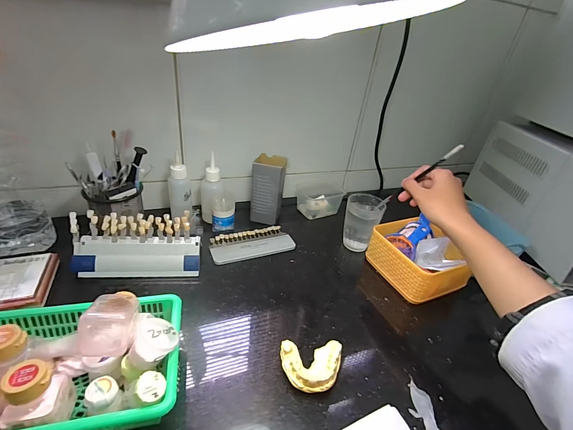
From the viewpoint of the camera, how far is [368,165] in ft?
2.502

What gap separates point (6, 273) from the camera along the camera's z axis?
392 mm

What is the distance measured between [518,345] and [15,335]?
467 millimetres

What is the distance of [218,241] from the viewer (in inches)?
20.76

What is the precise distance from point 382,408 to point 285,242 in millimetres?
291

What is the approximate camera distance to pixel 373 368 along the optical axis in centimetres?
35.8

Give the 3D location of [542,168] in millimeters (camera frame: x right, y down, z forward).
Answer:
(499, -90, 579)

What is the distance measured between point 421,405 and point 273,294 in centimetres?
22.4

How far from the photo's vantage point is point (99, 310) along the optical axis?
0.882 ft

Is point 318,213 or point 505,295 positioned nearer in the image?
point 505,295

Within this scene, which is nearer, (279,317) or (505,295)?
(505,295)

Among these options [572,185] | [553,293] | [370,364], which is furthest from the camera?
[572,185]

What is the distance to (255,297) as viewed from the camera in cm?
43.4

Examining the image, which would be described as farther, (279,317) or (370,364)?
(279,317)

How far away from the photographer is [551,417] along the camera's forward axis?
0.263 metres

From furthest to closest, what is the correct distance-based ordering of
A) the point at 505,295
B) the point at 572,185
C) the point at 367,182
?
the point at 367,182
the point at 572,185
the point at 505,295

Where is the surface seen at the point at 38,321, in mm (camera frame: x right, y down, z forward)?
(-266, 114, 318)

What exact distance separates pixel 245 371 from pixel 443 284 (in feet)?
1.048

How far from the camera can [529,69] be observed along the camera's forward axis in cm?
67.9

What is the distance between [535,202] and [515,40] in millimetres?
424

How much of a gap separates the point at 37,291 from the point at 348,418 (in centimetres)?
40.6

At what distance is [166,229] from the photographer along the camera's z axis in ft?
1.483

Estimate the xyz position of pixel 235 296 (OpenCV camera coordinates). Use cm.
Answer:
(-7.4, 11.9, 43.2)
